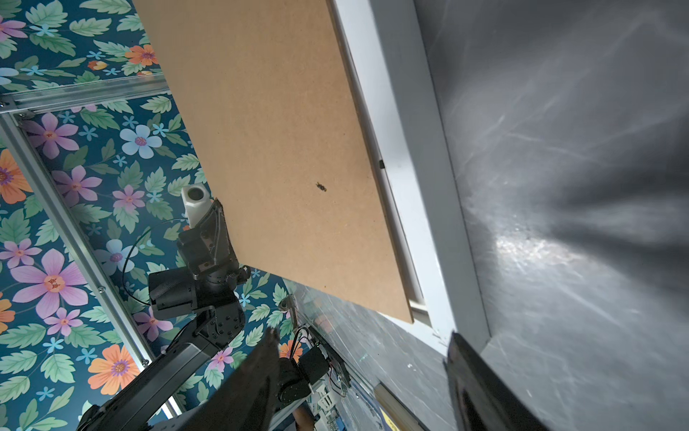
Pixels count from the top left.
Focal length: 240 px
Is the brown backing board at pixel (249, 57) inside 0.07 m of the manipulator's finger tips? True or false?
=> False
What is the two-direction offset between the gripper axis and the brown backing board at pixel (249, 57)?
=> Left: 0.069 m, up: 0.099 m
